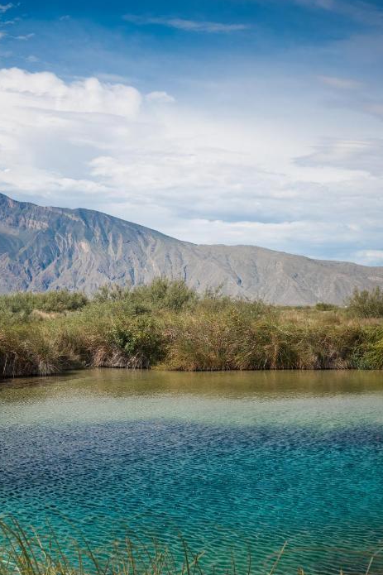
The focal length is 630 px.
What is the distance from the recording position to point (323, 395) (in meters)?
13.1

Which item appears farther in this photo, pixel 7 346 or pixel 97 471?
pixel 7 346

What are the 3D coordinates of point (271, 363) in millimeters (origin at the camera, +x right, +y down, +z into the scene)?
(2293, 2182, 18289)

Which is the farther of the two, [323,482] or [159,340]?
[159,340]

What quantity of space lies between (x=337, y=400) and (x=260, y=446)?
4.52 metres

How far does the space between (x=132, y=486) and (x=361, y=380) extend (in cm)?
1040

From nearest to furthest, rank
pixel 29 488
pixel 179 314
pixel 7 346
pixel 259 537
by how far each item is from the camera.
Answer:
pixel 259 537 < pixel 29 488 < pixel 7 346 < pixel 179 314

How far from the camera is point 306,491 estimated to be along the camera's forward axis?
6.37 meters

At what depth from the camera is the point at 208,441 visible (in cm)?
871

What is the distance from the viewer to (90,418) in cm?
1047

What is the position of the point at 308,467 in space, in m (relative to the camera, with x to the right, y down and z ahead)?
(1.34, 2.07, 7.38)

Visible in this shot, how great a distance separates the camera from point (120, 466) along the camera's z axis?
733cm

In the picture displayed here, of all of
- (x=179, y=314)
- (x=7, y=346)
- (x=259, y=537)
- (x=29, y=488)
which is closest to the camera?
(x=259, y=537)

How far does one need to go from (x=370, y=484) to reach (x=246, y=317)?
12.5m

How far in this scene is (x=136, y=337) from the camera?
1825 centimetres

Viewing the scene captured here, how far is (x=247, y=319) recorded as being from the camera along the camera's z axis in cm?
1872

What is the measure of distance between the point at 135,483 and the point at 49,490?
0.87 meters

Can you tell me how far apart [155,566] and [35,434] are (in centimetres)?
626

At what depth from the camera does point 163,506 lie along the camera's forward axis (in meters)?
5.82

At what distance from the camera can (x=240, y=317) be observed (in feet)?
61.4

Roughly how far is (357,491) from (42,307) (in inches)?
1125

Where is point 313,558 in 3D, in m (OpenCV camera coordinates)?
(0.89, 1.99, 4.72)

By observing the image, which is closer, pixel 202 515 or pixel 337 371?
pixel 202 515
